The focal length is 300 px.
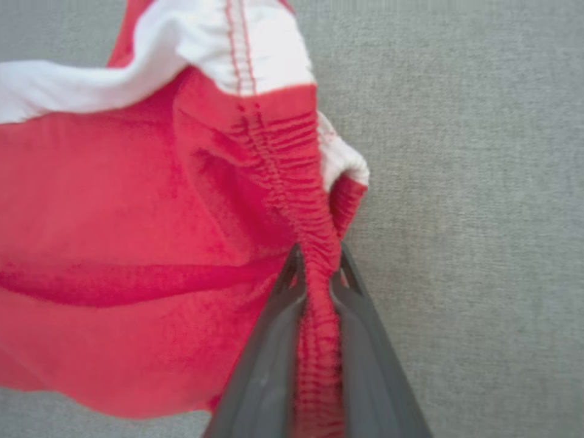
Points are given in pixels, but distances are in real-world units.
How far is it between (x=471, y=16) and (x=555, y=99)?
58 mm

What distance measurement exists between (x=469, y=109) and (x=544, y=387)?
0.360 ft

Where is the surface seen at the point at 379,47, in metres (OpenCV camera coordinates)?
(0.042, -0.083, 0.138)

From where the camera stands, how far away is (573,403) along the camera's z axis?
8.8 cm

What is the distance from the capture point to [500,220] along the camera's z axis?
0.345ft

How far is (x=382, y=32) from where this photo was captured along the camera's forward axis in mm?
141

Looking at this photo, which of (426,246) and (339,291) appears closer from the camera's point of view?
(339,291)

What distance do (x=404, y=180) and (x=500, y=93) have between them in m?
0.058

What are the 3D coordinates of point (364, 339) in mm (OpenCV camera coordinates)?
(15, 26, 63)

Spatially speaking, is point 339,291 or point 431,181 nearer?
point 339,291

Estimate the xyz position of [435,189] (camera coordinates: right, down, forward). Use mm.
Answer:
(57, -12, 114)

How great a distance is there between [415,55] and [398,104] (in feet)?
0.093

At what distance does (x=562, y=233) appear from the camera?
0.324ft

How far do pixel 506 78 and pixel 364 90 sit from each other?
0.062 m

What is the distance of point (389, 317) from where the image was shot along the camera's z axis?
0.108 meters

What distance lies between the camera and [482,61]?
0.123 metres

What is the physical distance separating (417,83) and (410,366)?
0.387 ft

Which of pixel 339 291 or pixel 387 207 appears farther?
pixel 387 207

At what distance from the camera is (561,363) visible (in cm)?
9.1

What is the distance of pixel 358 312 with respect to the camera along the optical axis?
0.069 m

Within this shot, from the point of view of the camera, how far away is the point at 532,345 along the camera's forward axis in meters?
0.095
